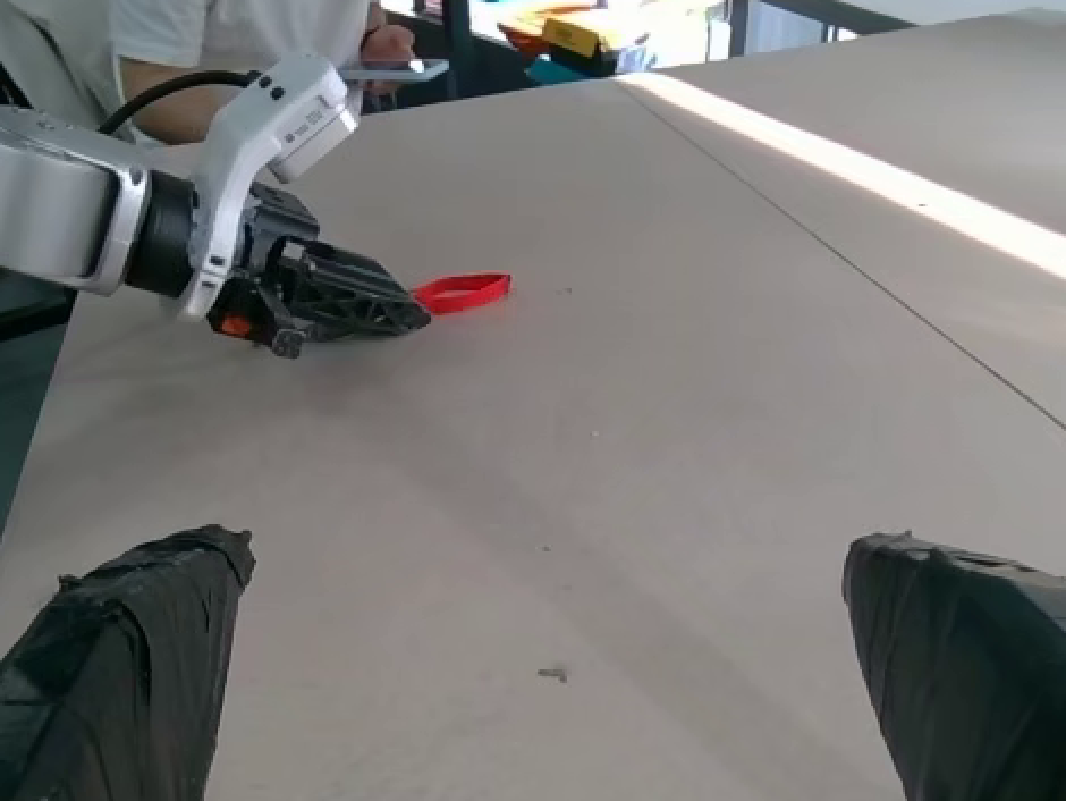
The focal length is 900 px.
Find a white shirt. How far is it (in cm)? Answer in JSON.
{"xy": [218, 5], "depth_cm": 103.9}
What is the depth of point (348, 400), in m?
0.382
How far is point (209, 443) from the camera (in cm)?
36.6
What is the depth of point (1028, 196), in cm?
48.7
